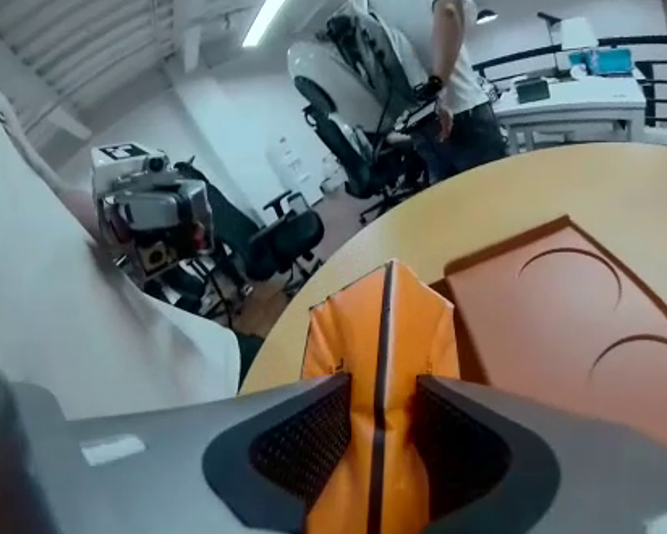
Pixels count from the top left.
[request] Depth reading at the surface at 382,350? A rough figure will do. Reply in plain English.
[reply] The surface at 382,350 has a depth from the camera of 108 mm.
[request] Compute the depth of the surface at 480,421 in camera coordinates. A rough figure will do. Reply in plain English.
[reply] The camera's distance to the surface at 480,421 comes out to 61 mm.
[request] Tell me the distance from the viewpoint to the surface at 355,394. A rough figure will do. Reply in plain English.
[reply] The range from the camera to the surface at 355,394 is 108 mm.
[request] What depth does the camera see the surface at 308,439 at? A rough figure will do. Reply in plain English.
[reply] The camera depth at the surface at 308,439 is 85 mm.
[request] distance the surface at 292,432 and the surface at 384,348
A rough figure will do. Reply in plain English.
[reply] The Euclidean distance from the surface at 292,432 to the surface at 384,348 measures 53 mm.
[request] Report the depth value at the surface at 292,432. A rough figure will do. Reply in plain English.
[reply] The camera is separated from the surface at 292,432 by 77 mm.
